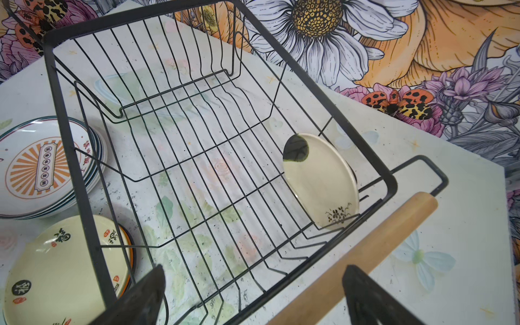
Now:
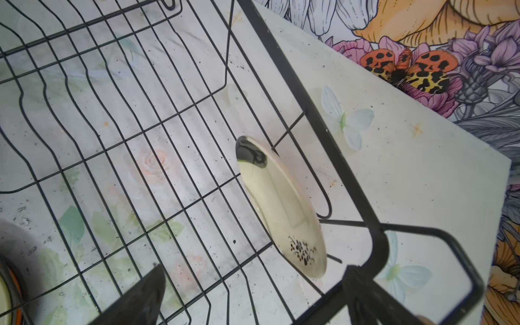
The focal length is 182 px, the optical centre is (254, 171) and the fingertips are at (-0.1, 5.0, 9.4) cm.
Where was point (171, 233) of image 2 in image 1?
[234, 217]
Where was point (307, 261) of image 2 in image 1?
[343, 219]
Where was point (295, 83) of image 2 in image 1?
[328, 100]
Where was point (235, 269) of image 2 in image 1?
[285, 242]
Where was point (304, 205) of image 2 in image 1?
[340, 169]
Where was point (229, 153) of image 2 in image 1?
[275, 160]
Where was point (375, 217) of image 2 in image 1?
[386, 168]
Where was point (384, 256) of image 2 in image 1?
[396, 187]
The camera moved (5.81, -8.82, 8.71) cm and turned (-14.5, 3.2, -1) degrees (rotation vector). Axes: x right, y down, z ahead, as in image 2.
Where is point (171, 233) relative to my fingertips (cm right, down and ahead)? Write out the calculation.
In image 1: (234, 217)
Lens distortion: small
Without the rotation = (234, 217) rotated by (14.5, -3.2, 1) degrees = (224, 170)
Disparity in y = 170 − 233 = -63 px
Pixels from centre = 170 − 171 = -1 px
Depth = (focal length × move down − pixels from centre × move ahead) ÷ disparity = (182 × (-8.82) − (-1) × 8.71) ÷ (-63) = (-1605.24 − (-8.71)) ÷ (-63) = -1596.53 ÷ (-63) = 25.3 cm
Right of the camera ≈ -11.7 cm
Down from the camera ≈ 8.0 cm
Offset = (right, down, depth) − fingertips = (-11.7, 8.0, 25.3) − (-0.1, 5.0, 9.4) = (-11.6, 3.0, 15.9) cm
Between the fingers? no
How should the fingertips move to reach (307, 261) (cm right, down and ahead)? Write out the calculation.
In image 1: (343, 219)
Lens distortion: small
Without the rotation = (343, 219) rotated by (14.5, -3.2, 1) degrees = (328, 173)
Disparity in y = 173 − 261 = -88 px
Pixels from centre = 173 − 171 = 2 px
Depth = (focal length × move down − pixels from centre × move ahead) ÷ disparity = (182 × (-8.82) − 2 × 8.71) ÷ (-88) = (-1605.24 − 17.42) ÷ (-88) = -1622.66 ÷ (-88) = 18.4 cm
Right of the camera ≈ 5.4 cm
Down from the camera ≈ 8.5 cm
Offset = (right, down, depth) − fingertips = (5.4, 8.5, 18.4) − (-0.1, 5.0, 9.4) = (5.5, 3.5, 9.0) cm
Between the fingers? no
